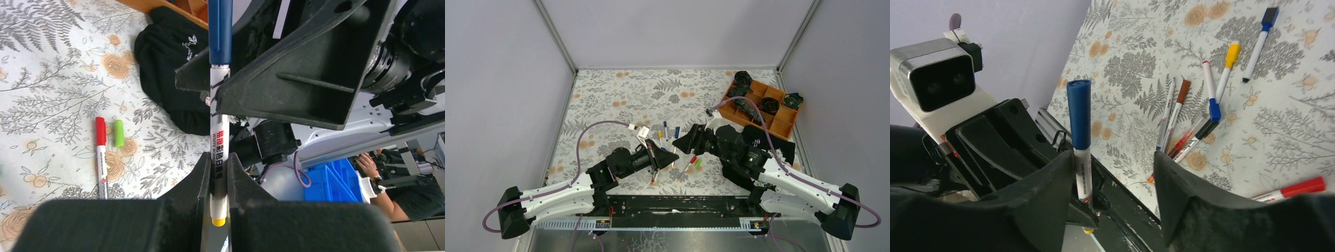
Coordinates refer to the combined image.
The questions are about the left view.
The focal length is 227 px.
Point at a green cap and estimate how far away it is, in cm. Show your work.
Location: (119, 133)
Endpoints: (118, 119), (120, 147)
Size in the image = √((120 − 118)² + (147 − 119)²) = 28 px
True size ≈ 4.2 cm
Distance = focal length × true size / size in the image = 227 × 4.2 / 28 = 34.1 cm
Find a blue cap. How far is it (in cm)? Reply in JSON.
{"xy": [220, 31], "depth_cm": 10.3}
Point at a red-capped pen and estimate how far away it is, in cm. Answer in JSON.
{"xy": [101, 157], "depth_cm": 29.5}
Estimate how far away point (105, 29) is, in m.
0.390
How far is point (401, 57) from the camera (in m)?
0.192
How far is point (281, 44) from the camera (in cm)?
11.5
